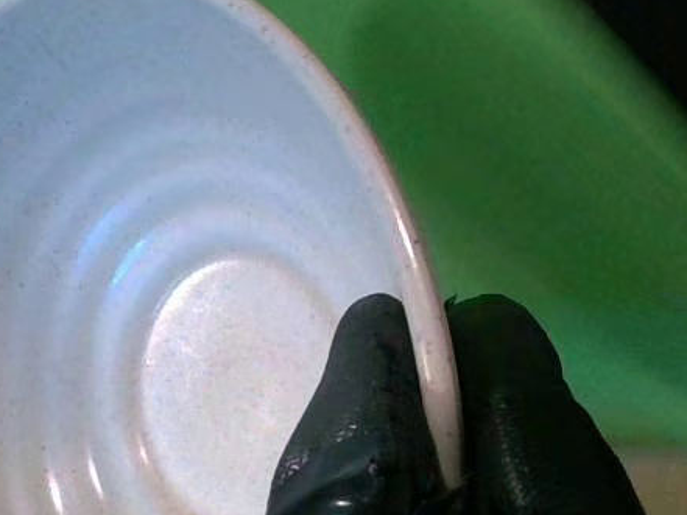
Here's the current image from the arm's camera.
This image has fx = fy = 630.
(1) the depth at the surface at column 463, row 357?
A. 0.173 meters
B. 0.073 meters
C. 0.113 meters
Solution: B. 0.073 meters
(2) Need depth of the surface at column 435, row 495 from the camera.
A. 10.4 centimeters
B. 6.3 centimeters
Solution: B. 6.3 centimeters
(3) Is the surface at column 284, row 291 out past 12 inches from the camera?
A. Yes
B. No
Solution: B. No
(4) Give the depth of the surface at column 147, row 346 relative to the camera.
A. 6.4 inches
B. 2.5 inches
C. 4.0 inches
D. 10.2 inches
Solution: A. 6.4 inches
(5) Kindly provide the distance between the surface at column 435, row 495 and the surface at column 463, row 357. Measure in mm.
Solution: 17 millimeters
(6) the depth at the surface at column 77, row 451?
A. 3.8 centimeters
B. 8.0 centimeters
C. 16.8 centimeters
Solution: C. 16.8 centimeters
